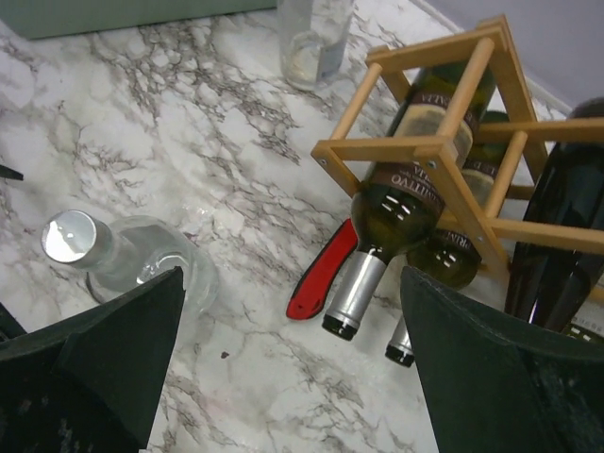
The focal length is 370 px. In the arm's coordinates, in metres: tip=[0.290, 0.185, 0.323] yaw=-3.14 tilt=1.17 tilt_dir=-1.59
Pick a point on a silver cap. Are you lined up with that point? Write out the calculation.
Silver cap: pixel (76, 240)
Where the gripper would land if lowered vertically: (289, 321)
Gap right in the image ≈ -0.126 m
Gap up in the image ≈ 0.034 m
Image right, in the arm's axes = (cos(yaw), sin(yaw)) = (cos(-3.14), sin(-3.14)) = (-1.000, -0.002)
Image up, in the arm's axes = (-sin(yaw), cos(yaw)) = (0.002, -1.000)
Move = gap right · image right + gap up · image up = -0.126 · (-1.000, -0.002) + 0.034 · (0.002, -1.000) = (0.126, -0.034) m
Target = tip + move = (0.290, 0.185) + (0.126, -0.034) = (0.416, 0.151) m
Distance to move = √(0.126² + (-0.034)²) = 0.131 m
Lined up (within 0.02 m)? 0.131 ≥ 0.02, so no
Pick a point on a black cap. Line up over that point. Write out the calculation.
Black cap: pixel (334, 326)
Where the gripper would land if lowered vertically: (289, 321)
Gap right in the image ≈ 0.035 m
Gap up in the image ≈ -0.013 m
Image right, in the arm's axes = (cos(yaw), sin(yaw)) = (cos(-3.14), sin(-3.14)) = (-1.000, -0.002)
Image up, in the arm's axes = (-sin(yaw), cos(yaw)) = (0.002, -1.000)
Move = gap right · image right + gap up · image up = 0.035 · (-1.000, -0.002) + (-0.013) · (0.002, -1.000) = (-0.035, 0.013) m
Target = tip + move = (0.290, 0.185) + (-0.035, 0.013) = (0.255, 0.198) m
Distance to move = √((-0.035)² + 0.013²) = 0.037 m
Lined up already (within 0.02 m)? 0.037 ≥ 0.02, so no
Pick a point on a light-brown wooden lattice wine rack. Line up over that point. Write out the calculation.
Light-brown wooden lattice wine rack: pixel (487, 46)
Where the gripper would land if lowered vertically: (289, 321)
Gap right in the image ≈ 0.147 m
Gap up in the image ≈ 0.183 m
Image right, in the arm's axes = (cos(yaw), sin(yaw)) = (cos(-3.14), sin(-3.14)) = (-1.000, -0.002)
Image up, in the arm's axes = (-sin(yaw), cos(yaw)) = (0.002, -1.000)
Move = gap right · image right + gap up · image up = 0.147 · (-1.000, -0.002) + 0.183 · (0.002, -1.000) = (-0.147, -0.183) m
Target = tip + move = (0.290, 0.185) + (-0.147, -0.183) = (0.143, 0.002) m
Distance to move = √((-0.147)² + (-0.183)²) = 0.235 m
Lined up already (within 0.02 m)? 0.235 ≥ 0.02, so no
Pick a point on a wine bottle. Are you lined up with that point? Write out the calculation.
Wine bottle: pixel (397, 205)
Where the gripper would land if lowered vertically: (289, 321)
Gap right in the image ≈ 0.086 m
Gap up in the image ≈ 0.078 m
Image right, in the arm's axes = (cos(yaw), sin(yaw)) = (cos(-3.14), sin(-3.14)) = (-1.000, -0.002)
Image up, in the arm's axes = (-sin(yaw), cos(yaw)) = (0.002, -1.000)
Move = gap right · image right + gap up · image up = 0.086 · (-1.000, -0.002) + 0.078 · (0.002, -1.000) = (-0.086, -0.078) m
Target = tip + move = (0.290, 0.185) + (-0.086, -0.078) = (0.204, 0.107) m
Distance to move = √((-0.086)² + (-0.078)²) = 0.116 m
Lined up (within 0.02 m)? 0.116 ≥ 0.02, so no
